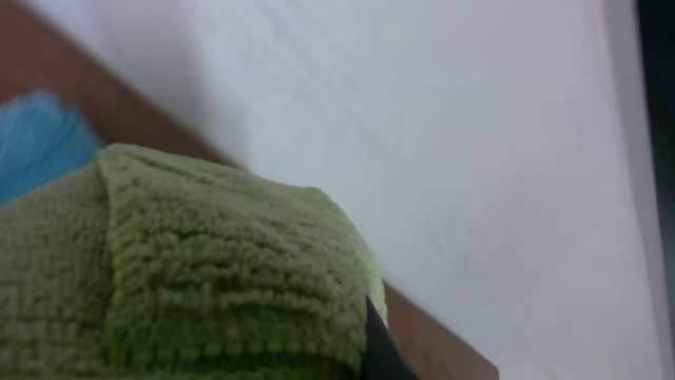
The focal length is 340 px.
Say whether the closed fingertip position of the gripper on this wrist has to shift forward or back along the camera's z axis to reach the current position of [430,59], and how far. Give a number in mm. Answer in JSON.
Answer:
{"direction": "forward", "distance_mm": 202}

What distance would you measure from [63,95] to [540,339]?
907 mm

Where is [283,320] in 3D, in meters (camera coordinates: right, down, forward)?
(-0.011, 0.026, 0.069)

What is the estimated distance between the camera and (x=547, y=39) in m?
0.27

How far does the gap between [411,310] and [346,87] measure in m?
0.48

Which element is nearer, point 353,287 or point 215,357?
point 215,357

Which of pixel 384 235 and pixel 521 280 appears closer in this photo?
pixel 384 235

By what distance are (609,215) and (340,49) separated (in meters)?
0.38

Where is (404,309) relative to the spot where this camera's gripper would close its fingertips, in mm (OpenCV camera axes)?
(119, 185, 533)

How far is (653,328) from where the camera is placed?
62.6 cm

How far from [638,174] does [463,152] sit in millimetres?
182

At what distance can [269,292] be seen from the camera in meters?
0.07

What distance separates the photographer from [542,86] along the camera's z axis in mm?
299

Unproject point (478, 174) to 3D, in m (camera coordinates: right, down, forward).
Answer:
(0.158, -0.018, 0.391)

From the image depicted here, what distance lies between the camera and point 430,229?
48.6 cm

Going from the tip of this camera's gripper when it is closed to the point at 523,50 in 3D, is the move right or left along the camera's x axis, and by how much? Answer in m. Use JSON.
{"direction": "right", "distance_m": 0.152}

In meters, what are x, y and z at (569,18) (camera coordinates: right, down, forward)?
(0.173, -0.130, 0.256)

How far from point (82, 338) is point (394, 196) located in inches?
15.75

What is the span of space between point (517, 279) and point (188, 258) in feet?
1.97

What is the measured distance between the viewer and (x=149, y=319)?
6.3cm

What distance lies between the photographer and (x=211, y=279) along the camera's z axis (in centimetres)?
6.8

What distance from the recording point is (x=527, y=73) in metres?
0.29

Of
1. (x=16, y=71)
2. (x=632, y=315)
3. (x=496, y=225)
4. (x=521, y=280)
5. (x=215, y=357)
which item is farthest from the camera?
(x=632, y=315)

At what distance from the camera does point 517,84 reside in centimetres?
30.2

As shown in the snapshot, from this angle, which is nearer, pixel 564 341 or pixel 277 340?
pixel 277 340

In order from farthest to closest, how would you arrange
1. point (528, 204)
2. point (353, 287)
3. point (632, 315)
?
point (632, 315) → point (528, 204) → point (353, 287)

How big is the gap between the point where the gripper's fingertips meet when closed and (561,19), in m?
0.29
